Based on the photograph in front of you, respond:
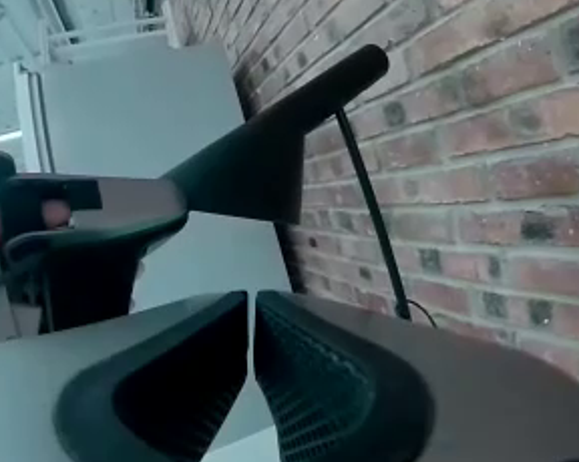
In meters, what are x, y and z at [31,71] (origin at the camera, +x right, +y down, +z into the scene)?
(-0.594, -0.326, 0.485)

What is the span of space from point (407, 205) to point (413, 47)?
0.772ft

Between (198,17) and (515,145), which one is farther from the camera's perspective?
(198,17)

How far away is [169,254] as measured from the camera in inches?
26.59

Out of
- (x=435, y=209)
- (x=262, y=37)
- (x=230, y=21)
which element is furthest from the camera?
(x=230, y=21)

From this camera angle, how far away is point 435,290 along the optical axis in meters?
0.476

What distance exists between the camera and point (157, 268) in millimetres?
667

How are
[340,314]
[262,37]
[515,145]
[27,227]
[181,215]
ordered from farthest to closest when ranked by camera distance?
[262,37] > [515,145] > [181,215] > [27,227] > [340,314]

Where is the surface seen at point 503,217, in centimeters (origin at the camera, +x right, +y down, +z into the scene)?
(25.4, -0.3, 33.3)

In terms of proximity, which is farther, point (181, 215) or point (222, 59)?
point (222, 59)

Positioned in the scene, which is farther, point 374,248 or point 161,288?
point 161,288

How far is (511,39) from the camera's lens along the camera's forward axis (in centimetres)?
23.2

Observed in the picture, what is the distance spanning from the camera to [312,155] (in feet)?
2.088

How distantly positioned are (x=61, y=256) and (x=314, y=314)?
133 millimetres

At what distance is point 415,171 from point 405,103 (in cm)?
10.0

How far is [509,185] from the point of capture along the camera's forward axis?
12.23 inches

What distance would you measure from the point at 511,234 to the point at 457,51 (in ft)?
0.734

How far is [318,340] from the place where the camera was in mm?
85

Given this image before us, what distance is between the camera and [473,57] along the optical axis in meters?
0.276

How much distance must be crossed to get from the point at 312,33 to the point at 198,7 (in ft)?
2.532

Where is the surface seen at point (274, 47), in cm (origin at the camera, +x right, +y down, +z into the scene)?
(-2.9, -41.3, 60.3)

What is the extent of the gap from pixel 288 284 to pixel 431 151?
523mm

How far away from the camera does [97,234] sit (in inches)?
5.64
